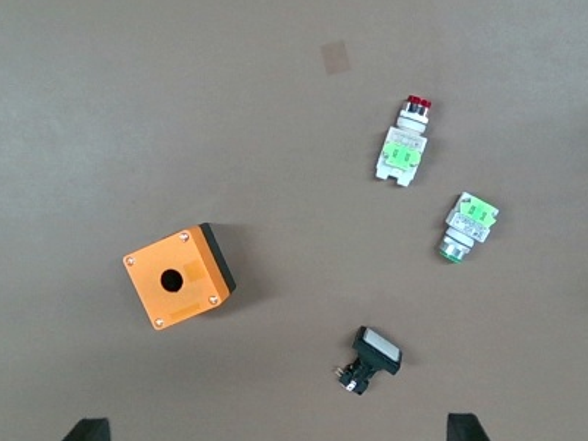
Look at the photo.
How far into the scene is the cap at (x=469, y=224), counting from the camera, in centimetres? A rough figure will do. Close to 53 centimetres.
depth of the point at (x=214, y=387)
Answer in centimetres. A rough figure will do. Roughly 61 centimetres.
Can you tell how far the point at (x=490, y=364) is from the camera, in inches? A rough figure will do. That's 22 inches.
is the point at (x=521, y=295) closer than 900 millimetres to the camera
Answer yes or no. yes
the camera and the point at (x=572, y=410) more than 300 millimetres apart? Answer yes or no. yes
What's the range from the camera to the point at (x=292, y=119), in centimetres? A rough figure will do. 56 centimetres.
